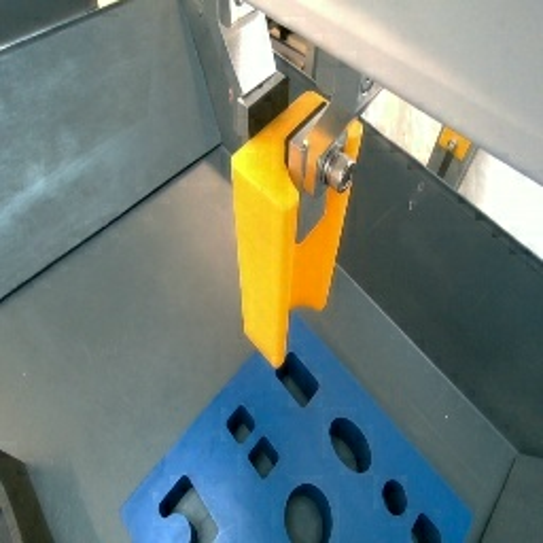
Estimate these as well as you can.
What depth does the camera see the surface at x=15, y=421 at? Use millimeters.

about 369 millimeters

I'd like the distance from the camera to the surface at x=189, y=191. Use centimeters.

about 53.5 centimeters

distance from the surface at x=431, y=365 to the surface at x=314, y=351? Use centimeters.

about 16.6 centimeters

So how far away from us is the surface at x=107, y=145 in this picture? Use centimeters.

about 48.0 centimeters

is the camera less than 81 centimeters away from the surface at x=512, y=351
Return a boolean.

true

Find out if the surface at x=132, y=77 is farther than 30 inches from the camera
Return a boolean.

false

